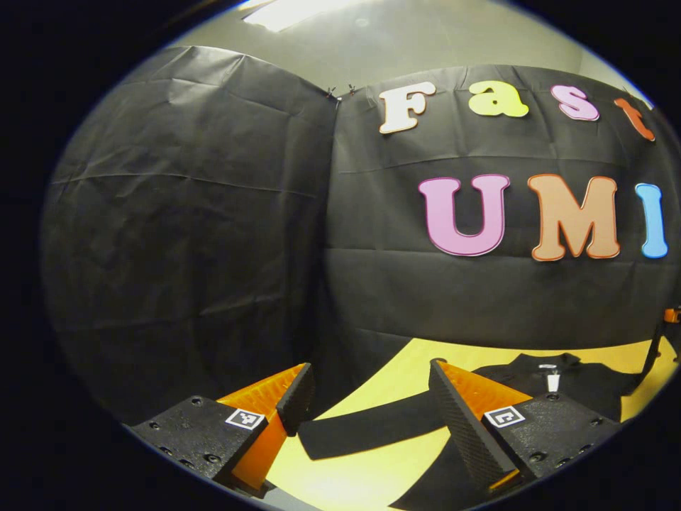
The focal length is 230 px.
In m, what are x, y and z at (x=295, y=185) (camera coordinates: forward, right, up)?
(0.790, -0.174, 0.293)

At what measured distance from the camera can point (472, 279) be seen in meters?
0.607

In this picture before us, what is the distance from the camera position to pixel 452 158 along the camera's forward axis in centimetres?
63.9

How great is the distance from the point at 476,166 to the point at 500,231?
259mm

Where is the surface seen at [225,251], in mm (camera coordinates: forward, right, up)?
(556, -313, 13)

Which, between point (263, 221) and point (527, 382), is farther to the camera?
point (263, 221)

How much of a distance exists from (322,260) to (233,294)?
1.412 ft

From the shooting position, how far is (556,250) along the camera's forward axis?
1.406 ft

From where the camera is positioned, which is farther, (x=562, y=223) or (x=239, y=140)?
(x=239, y=140)

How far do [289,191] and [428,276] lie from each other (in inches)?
23.21

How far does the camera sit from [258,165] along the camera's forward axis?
65.2 centimetres

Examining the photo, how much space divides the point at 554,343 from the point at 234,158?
1209 millimetres

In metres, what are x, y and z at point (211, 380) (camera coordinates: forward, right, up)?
(0.441, -0.366, -0.373)

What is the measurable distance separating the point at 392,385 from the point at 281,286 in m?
0.474

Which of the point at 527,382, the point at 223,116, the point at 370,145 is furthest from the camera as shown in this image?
the point at 370,145

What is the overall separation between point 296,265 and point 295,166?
0.426 metres

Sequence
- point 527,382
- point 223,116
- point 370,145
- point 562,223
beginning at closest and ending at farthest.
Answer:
1. point 527,382
2. point 562,223
3. point 223,116
4. point 370,145

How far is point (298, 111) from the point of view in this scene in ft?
2.605

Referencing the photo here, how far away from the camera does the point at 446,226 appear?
66.5 centimetres

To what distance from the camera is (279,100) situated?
70.3 centimetres

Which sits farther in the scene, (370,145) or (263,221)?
(370,145)

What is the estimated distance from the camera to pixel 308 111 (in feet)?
2.788

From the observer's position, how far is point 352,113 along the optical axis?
96.1 centimetres
